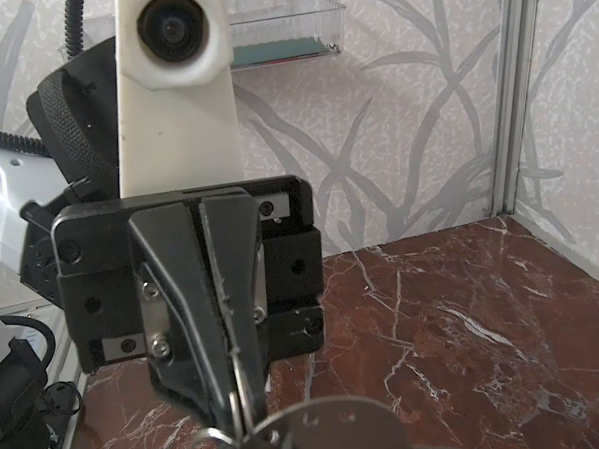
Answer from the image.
Of point (396,215) and point (102,238), is the latter farther from the camera? True or false?
Answer:
false
closer one? point (15,19) / point (580,255)
Tell me briefly.
Answer:
From the camera's viewpoint, the closer of point (15,19) and point (580,255) is point (15,19).
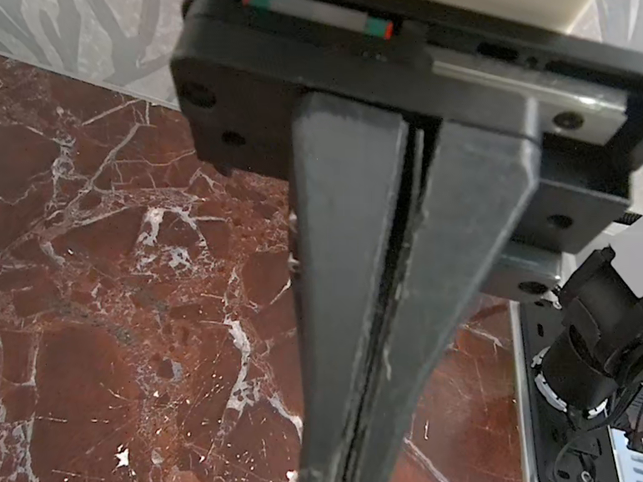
Of point (338,57) and point (36,98), is the latter farther from the camera? True or false?
Answer:
true
closer one? point (50,367) / point (226,123)
Tell me briefly.
Answer:
From the camera's viewpoint, the closer of point (50,367) and point (226,123) is point (226,123).
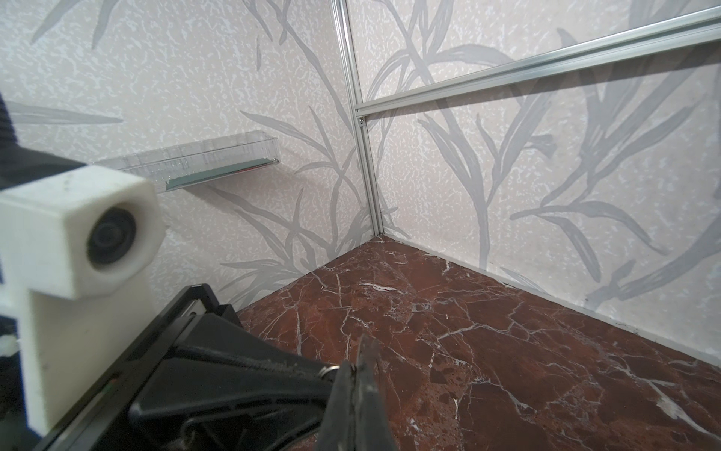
Of point (75,172) and point (243,312), is the latter farther from the camera? True or false?
Answer:
true
closer one? point (137,128) / point (506,81)
Tell me briefly.
Answer:
From the camera's viewpoint, the closer of point (137,128) and point (506,81) is point (506,81).
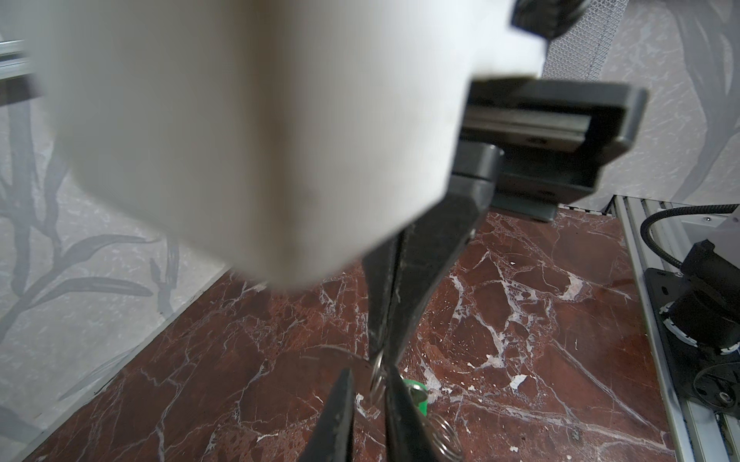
Of point (639,398) and point (194,353), is the latter farther from the camera? True or false?
Answer:
true
closer one? point (138,371) / point (512,104)
Tell me briefly.
Answer:
From the camera's viewpoint, the closer of point (138,371) and point (512,104) is point (512,104).
